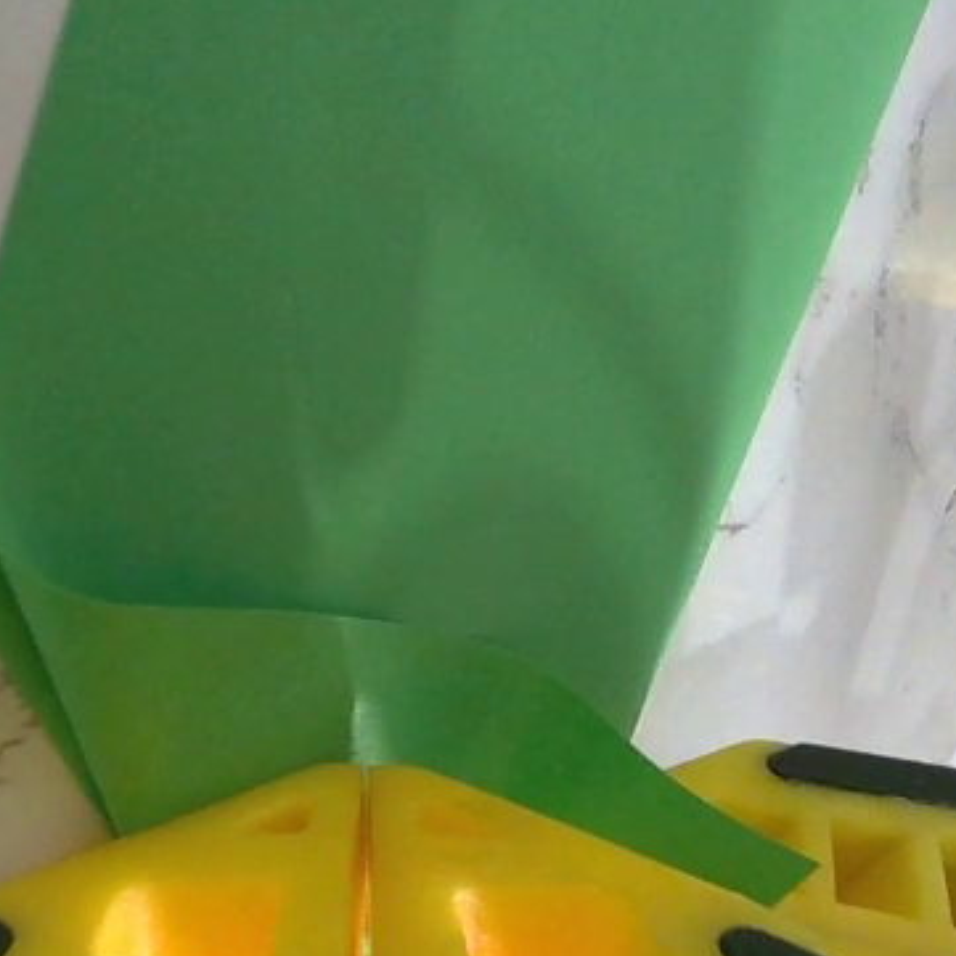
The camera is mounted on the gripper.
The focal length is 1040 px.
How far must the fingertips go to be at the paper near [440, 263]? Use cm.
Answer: 5.0 cm.
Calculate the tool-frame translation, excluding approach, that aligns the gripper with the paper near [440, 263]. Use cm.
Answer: 0.5 cm to the right, then 4.8 cm up.
